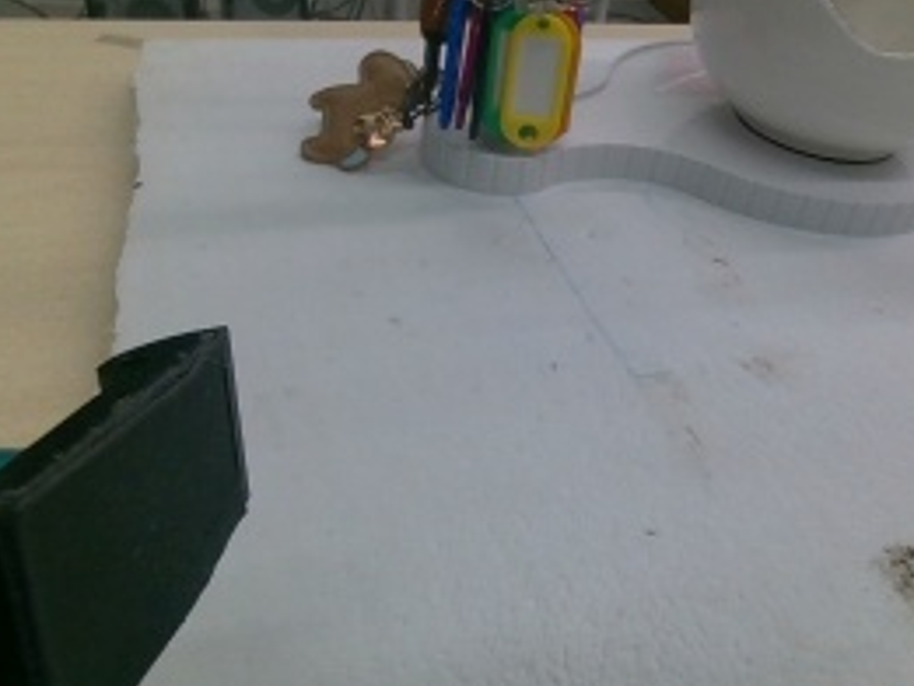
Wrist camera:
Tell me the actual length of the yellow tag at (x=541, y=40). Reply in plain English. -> Measured end to end, the yellow tag at (x=541, y=40) is approximately 1.8 in.
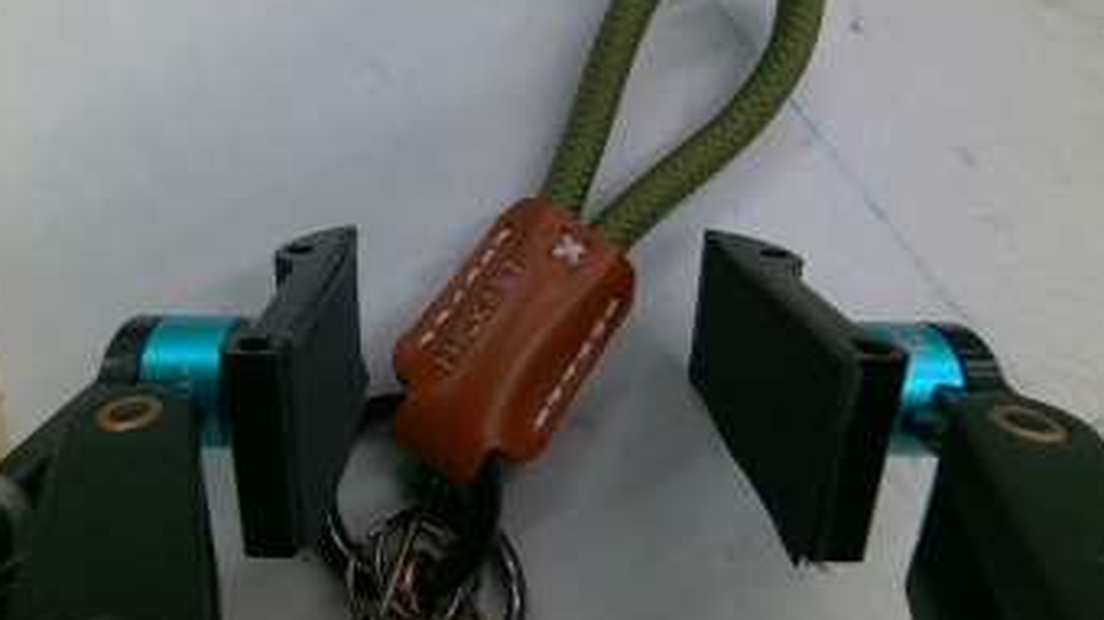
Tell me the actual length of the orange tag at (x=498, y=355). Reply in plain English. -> Measured end to end, the orange tag at (x=498, y=355) is approximately 1.5 in.
